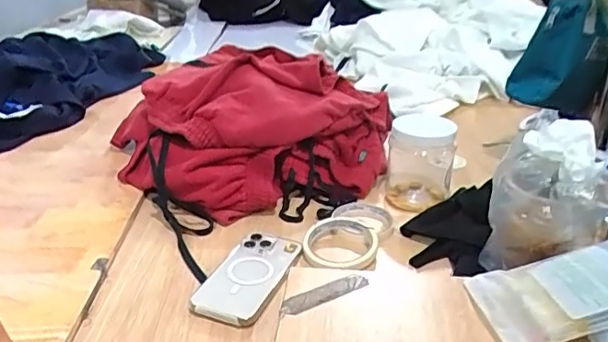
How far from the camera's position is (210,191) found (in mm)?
740

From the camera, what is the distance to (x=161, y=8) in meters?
1.802

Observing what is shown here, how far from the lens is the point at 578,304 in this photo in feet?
1.554

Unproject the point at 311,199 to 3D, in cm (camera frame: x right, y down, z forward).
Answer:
(1.2, 4.4, 80.4)

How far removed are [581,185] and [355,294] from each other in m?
0.245

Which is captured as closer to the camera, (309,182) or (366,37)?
(309,182)

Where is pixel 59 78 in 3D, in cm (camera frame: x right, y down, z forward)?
(-50.2, -19.0, 109.0)

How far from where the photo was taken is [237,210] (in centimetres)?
74.5

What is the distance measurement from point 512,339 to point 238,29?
156.4cm

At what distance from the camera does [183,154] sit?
76.9 cm

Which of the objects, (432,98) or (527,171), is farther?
(432,98)

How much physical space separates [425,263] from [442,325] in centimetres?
17.0

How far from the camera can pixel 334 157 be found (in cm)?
82.2

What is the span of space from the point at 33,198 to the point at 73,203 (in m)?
0.064

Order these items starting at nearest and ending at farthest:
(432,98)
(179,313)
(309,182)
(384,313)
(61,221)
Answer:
(384,313), (179,313), (61,221), (309,182), (432,98)

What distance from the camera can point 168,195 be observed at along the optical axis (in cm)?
74.3

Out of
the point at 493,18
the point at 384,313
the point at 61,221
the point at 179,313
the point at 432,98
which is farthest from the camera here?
the point at 493,18

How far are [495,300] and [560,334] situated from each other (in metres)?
0.069

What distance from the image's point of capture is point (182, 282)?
63.0 cm

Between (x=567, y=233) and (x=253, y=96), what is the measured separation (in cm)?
45.7

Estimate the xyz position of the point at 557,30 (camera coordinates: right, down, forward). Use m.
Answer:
(0.391, -0.216, 0.818)

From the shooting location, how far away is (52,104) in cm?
99.7
